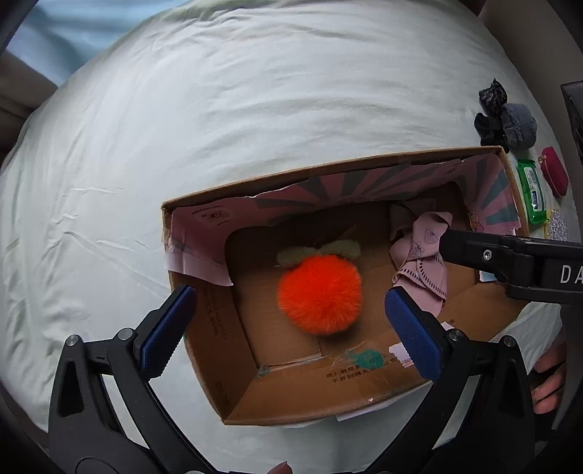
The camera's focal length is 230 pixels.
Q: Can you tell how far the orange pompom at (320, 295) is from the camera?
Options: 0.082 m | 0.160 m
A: 0.160 m
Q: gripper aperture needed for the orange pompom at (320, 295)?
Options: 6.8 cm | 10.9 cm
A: 6.8 cm
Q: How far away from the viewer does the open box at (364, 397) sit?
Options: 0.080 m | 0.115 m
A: 0.115 m
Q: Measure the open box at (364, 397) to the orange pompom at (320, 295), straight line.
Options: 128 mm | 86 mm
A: 86 mm
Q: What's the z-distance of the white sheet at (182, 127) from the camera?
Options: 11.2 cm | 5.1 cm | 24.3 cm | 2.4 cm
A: 24.3 cm
